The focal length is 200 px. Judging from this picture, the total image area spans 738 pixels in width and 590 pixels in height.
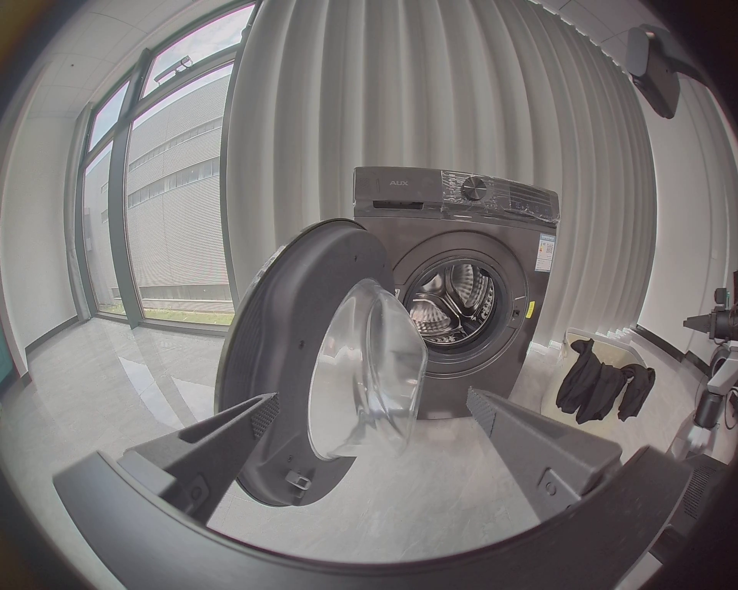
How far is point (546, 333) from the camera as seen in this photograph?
103.1 cm

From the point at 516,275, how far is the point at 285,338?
0.601 m

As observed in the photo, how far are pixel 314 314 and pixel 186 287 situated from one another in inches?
69.99

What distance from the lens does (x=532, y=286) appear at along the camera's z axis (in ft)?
1.606

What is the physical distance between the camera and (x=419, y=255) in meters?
0.494

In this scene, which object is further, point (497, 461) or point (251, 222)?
point (251, 222)

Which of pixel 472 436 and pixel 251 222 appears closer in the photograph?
pixel 472 436

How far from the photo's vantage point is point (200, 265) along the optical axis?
1.182 metres

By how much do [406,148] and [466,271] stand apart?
606 millimetres

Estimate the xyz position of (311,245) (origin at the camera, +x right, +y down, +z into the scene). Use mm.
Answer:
(-55, -47, 185)

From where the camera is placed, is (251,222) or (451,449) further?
(251,222)

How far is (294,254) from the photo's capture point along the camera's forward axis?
0.174 m

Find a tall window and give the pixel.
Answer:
(169, 208)

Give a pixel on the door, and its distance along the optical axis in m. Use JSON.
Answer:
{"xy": [308, 353], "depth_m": 0.178}

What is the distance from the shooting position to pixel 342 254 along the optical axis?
0.713 ft

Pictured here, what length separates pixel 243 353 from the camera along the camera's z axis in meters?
0.131

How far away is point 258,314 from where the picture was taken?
144 mm

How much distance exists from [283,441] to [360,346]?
0.126 m

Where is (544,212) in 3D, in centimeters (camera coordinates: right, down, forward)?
(48.2, -22.8, 41.3)
